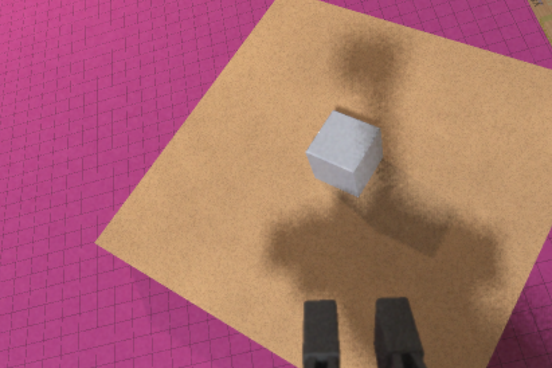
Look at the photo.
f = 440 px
Could you work out how far sideways the hand needs to shift to line up with the box seen at (412, 218)? Right 44 millimeters
Could you work out how far sideways the hand needs to shift to line up with the spot at pixel (253, 109)? Left 54 millimeters
Could you work out how far sideways the hand needs to shift to line up with the spot at pixel (317, 224)? Left 11 millimeters
find the forward offset of the block seen at (345, 152) from the fingertips along the gripper's axis 129 millimeters
For this image, determine the depth of the box seen at (412, 218). 254 millimeters
